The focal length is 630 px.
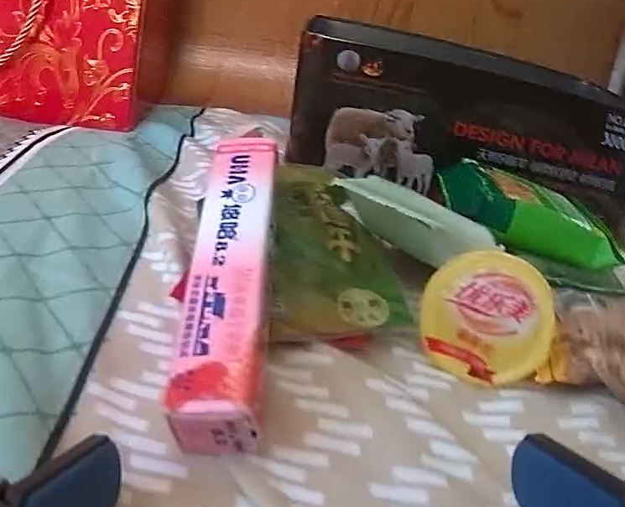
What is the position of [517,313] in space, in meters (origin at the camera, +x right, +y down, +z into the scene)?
(0.068, 0.020, 0.199)

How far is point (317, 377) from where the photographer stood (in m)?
0.197

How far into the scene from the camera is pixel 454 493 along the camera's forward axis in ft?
0.535

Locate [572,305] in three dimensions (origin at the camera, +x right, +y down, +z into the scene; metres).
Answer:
(0.105, 0.020, 0.236)

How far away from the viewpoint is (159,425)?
169 mm

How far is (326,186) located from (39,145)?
17.2 cm

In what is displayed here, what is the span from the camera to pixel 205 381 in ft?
0.509

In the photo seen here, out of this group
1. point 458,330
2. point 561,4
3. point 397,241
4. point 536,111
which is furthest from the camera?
point 561,4

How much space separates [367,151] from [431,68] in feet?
0.180

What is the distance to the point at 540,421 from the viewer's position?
195 mm

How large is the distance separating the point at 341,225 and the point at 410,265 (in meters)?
0.035

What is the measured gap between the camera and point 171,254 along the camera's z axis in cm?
23.4

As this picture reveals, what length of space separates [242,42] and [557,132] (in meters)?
0.259

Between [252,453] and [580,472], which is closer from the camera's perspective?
[580,472]

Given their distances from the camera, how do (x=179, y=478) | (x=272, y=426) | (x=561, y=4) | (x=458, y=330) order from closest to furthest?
1. (x=179, y=478)
2. (x=272, y=426)
3. (x=458, y=330)
4. (x=561, y=4)

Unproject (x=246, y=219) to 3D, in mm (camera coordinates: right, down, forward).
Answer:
(-21, -11, 198)

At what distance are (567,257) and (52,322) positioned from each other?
20.2 cm

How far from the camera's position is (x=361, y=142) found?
1.053 ft

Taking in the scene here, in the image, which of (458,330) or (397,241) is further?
(397,241)

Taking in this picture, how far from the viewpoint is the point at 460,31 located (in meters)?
0.462

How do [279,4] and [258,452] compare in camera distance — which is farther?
[279,4]

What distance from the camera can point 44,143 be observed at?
1.055 ft

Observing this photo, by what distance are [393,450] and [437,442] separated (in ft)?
0.051
